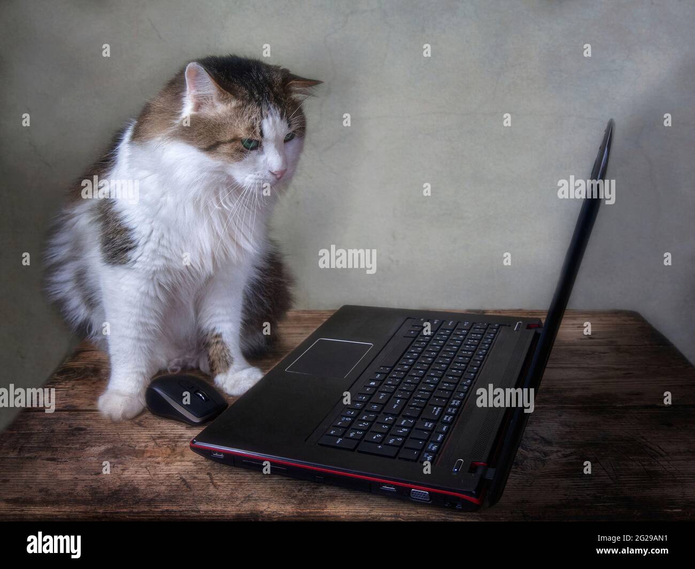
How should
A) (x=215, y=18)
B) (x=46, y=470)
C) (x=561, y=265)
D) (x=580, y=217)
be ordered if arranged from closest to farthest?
(x=580, y=217) < (x=46, y=470) < (x=215, y=18) < (x=561, y=265)

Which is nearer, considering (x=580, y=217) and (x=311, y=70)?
(x=580, y=217)

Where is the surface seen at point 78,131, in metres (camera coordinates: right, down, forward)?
(-0.58, -0.33, 1.22)

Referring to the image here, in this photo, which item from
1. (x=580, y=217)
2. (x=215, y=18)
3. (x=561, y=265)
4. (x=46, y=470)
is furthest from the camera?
(x=561, y=265)

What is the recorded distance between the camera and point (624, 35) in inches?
50.6

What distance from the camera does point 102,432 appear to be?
891 millimetres

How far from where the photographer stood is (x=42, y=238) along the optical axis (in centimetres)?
121

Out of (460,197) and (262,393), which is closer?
(262,393)

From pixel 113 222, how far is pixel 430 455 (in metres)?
0.66

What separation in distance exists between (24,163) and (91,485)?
749mm

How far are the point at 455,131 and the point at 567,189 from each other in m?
0.31

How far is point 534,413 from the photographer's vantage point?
939mm

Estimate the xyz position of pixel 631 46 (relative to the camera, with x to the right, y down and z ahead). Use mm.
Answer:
(647, -542, 1291)

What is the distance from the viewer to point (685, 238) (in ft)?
4.62

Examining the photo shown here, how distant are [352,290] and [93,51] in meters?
0.80

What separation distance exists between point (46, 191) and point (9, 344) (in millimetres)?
330

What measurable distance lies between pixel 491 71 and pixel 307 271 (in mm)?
653

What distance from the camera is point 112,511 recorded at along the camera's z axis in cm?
69

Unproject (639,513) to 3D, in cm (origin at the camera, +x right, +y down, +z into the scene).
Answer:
(35, 28, 68)

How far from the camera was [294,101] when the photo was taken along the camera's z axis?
3.43 ft

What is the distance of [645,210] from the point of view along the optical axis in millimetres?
1395

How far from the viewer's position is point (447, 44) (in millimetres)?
1296

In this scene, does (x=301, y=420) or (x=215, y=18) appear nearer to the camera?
(x=301, y=420)
